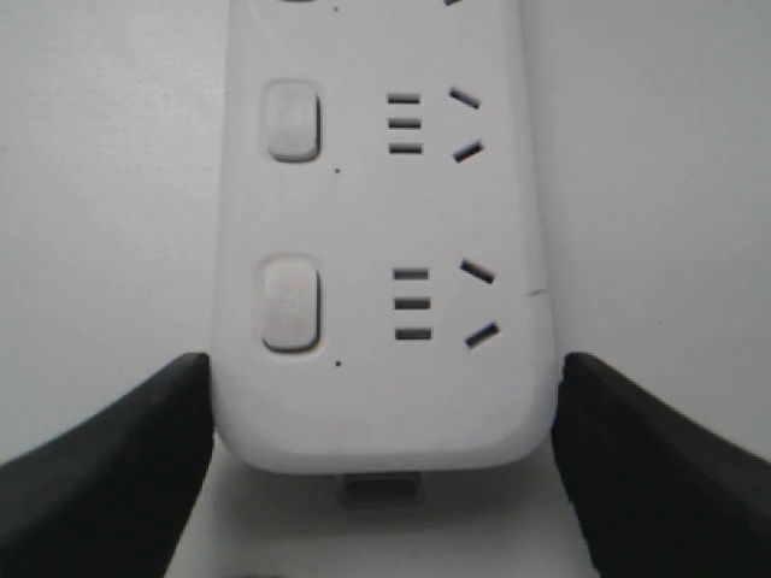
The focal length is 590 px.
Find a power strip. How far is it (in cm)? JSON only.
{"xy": [386, 399], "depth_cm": 11.8}
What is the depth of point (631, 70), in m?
0.185
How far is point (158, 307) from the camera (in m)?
0.150
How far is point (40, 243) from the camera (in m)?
0.152
